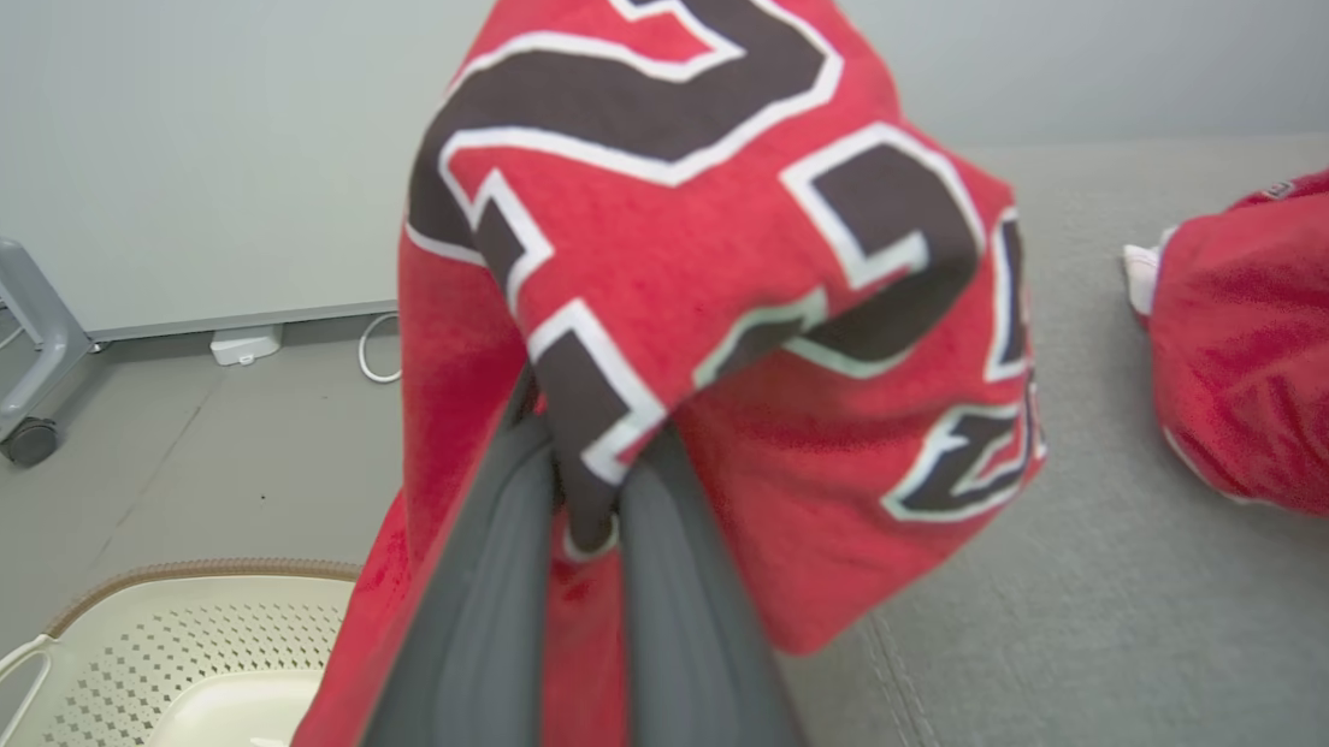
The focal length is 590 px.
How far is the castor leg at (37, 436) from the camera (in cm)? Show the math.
Physical span ≈ 7.0 cm
Edges: (11, 462), (53, 421)
Span in the image = √((53 − 11)² + (462 − 421)²) = 59 px
Distance = focal length × physical span / span in the image = 590 × 7.0 / 59 = 70.0 cm
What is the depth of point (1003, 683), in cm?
17.7
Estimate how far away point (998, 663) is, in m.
0.181
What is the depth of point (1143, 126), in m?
0.747
